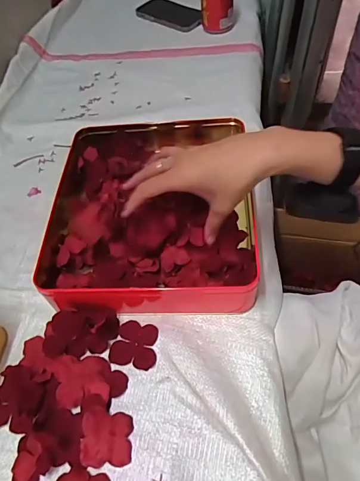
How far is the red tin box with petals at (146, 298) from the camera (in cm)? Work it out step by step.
Endpoints: (35, 265), (260, 265)
True size ≈ 28.5 cm
Apparent size = 260 - 35 = 225 px
Focal length ≈ 370 px
Depth = focal length · true size / apparent size = 370 · 28.5 / 225 = 46.9 cm
